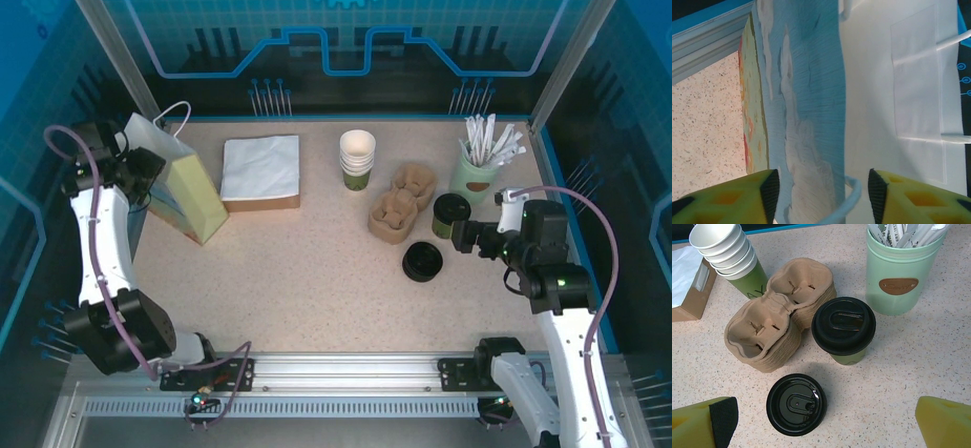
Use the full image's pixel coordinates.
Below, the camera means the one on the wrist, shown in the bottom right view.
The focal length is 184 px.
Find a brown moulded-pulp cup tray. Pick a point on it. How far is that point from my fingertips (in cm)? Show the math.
Where the fingertips would meet: at (824, 405), depth ~ 9.3 cm
Brown moulded-pulp cup tray: at (779, 319), depth ~ 30.4 cm
Forward = object depth - fingertip depth = 30.4 - 9.3 = 21.1 cm
Right of the fingertips ~ -7.2 cm
Down from the fingertips ~ -6.5 cm
Distance = sqrt(forward**2 + right**2 + down**2) = sqrt(21.1**2 + (-7.2)**2 + (-6.5)**2) = 23.2 cm
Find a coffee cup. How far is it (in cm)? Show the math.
Location: (844, 325)
Opposite edges: (829, 354), (857, 299)
Span in pixels = sqrt((857 - 829)**2 + (354 - 299)**2) = 62 px
True span ~ 8.4 cm
Depth = focal length * true span / span in pixels = 184 * 8.4 / 62 = 24.9 cm
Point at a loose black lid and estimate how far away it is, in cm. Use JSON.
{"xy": [796, 403], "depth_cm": 28.7}
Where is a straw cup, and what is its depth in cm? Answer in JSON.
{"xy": [898, 277], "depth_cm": 27.3}
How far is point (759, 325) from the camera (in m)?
0.336
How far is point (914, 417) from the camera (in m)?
0.283
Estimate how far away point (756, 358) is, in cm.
26.5
